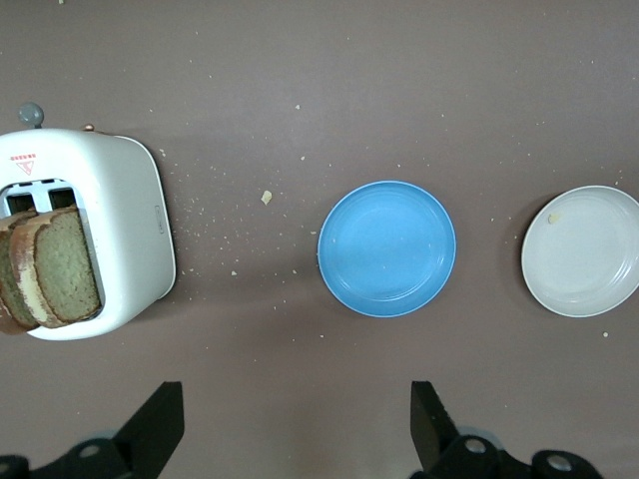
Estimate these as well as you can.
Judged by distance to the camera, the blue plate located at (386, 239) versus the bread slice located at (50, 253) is farther.
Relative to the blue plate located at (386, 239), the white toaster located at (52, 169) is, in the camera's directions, 14.2in to the left, 2.6in up and 7.3in back.
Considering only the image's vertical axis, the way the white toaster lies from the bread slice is up.
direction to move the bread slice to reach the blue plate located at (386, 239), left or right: right
